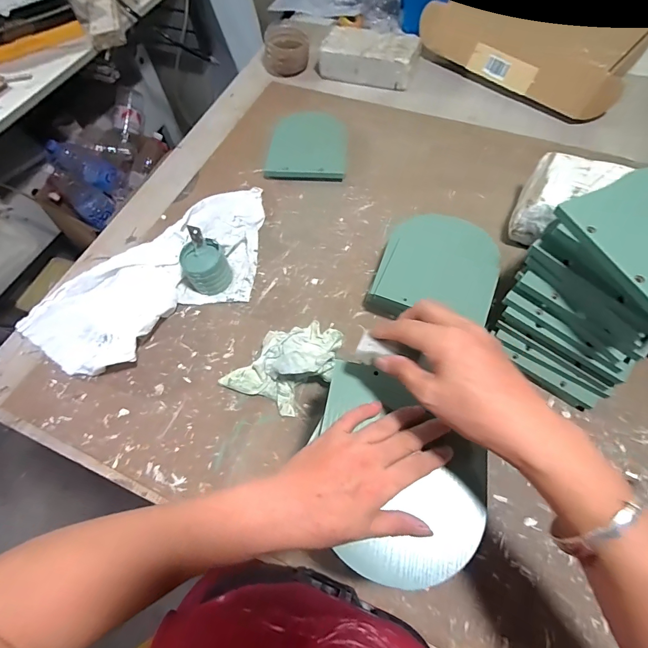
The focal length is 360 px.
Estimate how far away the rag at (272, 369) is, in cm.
48.4
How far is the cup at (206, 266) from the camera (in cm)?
56.1
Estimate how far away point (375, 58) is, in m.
0.770
